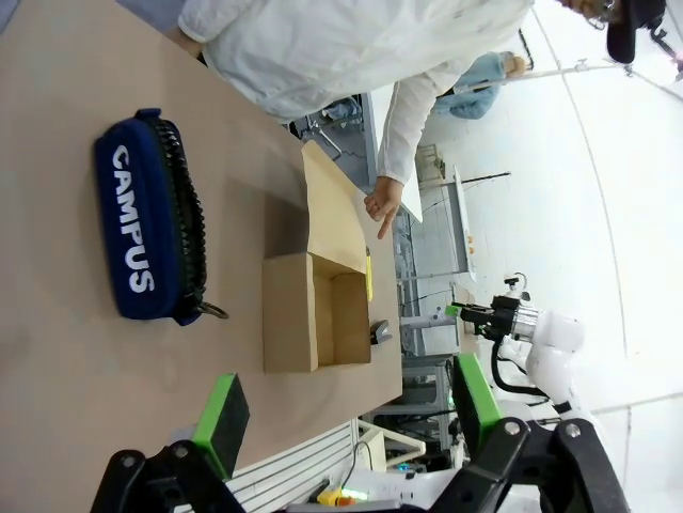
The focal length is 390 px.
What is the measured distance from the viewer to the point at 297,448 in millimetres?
848

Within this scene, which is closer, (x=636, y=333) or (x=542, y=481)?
(x=542, y=481)

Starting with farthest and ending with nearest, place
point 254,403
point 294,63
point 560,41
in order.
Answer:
point 560,41
point 294,63
point 254,403

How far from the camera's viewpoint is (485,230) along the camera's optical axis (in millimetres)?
4152

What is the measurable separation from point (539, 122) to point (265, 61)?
441.4 cm

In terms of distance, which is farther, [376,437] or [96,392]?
[376,437]

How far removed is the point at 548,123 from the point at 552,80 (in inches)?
25.05

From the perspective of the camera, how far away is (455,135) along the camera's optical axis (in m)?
4.543

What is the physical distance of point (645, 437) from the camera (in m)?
2.846

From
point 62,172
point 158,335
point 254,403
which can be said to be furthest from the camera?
point 254,403

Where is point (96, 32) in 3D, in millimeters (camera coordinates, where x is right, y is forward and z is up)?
(-296, 339, 276)

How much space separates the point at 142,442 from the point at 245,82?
25.46 inches

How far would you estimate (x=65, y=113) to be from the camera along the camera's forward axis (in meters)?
0.312

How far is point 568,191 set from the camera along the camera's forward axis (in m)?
3.774

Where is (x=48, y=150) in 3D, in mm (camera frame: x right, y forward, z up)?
(-292, 294, 111)

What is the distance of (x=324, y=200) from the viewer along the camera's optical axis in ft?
2.173

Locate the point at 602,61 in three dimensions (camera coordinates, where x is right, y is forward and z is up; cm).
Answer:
(314.5, 349.6, 243.2)

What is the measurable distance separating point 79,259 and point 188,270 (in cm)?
11.9

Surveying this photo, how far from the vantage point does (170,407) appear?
0.402 metres

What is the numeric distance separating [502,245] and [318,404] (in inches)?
149.90

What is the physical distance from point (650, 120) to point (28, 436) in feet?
17.443

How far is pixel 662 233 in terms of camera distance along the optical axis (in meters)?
3.166

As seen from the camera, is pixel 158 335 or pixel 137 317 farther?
pixel 158 335
